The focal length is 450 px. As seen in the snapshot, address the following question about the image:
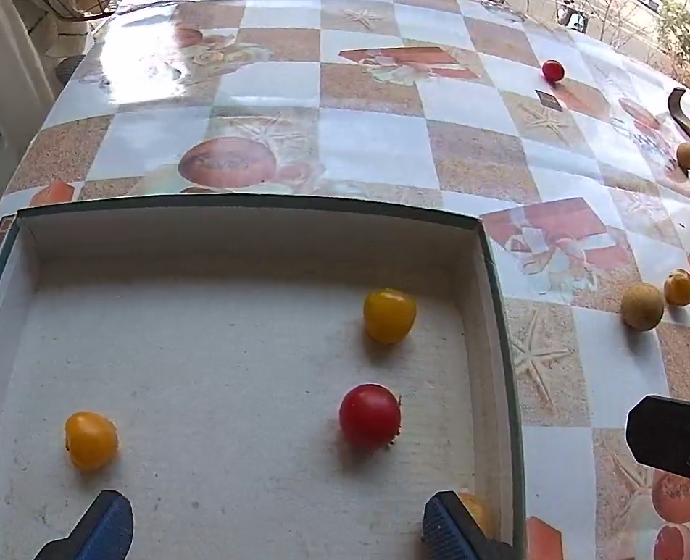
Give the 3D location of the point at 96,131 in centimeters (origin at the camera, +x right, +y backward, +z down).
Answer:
(-15.2, -24.7, -10.4)

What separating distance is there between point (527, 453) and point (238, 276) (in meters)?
0.147

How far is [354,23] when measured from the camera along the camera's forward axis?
1.135 feet

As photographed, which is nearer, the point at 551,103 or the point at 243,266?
the point at 243,266

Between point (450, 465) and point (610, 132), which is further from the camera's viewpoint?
point (610, 132)

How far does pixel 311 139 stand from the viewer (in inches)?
9.90

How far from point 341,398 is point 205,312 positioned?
6.7 centimetres

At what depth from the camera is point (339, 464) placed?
15.5 cm

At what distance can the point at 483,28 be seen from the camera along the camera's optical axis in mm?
368

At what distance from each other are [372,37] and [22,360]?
1.108ft

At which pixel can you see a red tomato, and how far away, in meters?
(369, 414), 0.147 meters

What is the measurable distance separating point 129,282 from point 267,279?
0.207ft

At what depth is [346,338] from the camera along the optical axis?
0.183 m

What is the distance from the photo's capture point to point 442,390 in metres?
0.177

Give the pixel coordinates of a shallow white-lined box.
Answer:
(244,204)

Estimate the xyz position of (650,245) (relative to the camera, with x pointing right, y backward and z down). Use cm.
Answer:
(20.6, -25.2, -3.5)

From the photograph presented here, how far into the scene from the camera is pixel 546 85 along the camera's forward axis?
33.5cm

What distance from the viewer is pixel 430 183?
243 mm
